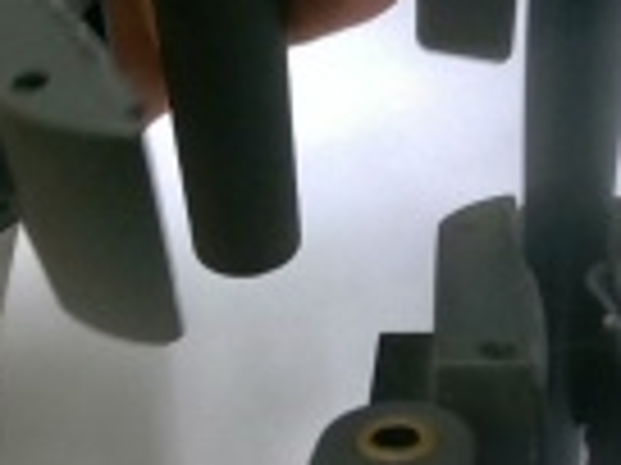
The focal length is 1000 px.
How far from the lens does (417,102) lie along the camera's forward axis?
0.393m

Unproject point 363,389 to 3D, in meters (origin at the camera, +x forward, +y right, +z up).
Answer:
(0.294, 0.016, -0.046)

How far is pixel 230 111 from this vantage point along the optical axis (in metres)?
0.209

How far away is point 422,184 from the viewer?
35.3 cm

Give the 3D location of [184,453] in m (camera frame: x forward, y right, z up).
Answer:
(0.307, -0.036, -0.066)

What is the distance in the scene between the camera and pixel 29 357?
0.377 meters

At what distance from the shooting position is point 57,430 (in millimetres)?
341

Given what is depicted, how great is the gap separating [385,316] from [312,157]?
10.2 centimetres

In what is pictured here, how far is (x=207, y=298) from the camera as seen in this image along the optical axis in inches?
14.07

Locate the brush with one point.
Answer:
(577,20)

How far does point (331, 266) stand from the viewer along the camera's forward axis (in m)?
0.341

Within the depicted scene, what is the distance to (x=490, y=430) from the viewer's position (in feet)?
0.237
